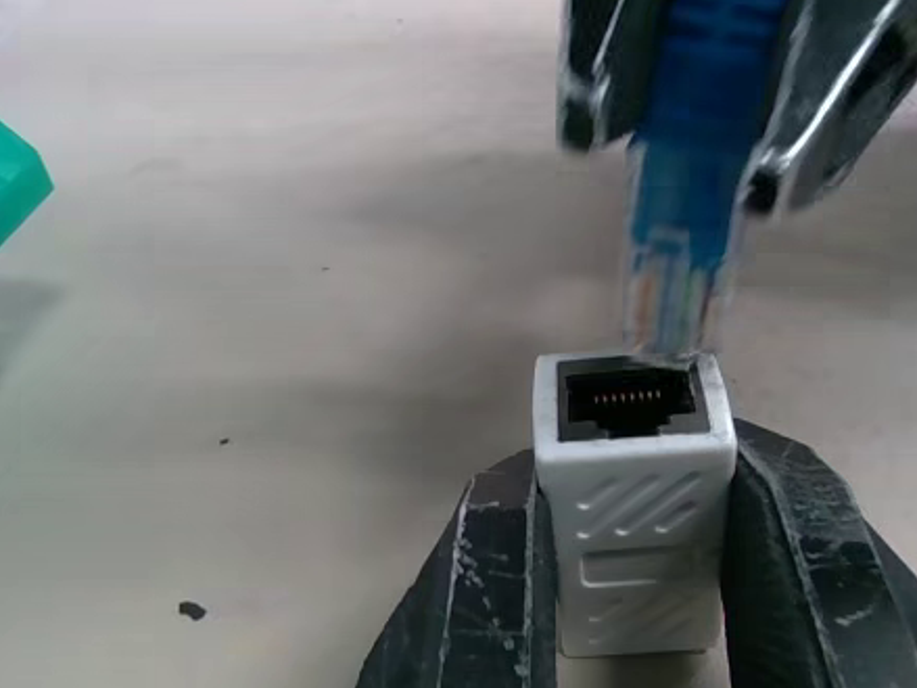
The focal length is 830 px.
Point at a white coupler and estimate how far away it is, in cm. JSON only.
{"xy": [633, 502], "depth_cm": 8.4}
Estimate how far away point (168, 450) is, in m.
0.126
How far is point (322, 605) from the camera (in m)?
0.105
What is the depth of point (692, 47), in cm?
7.4
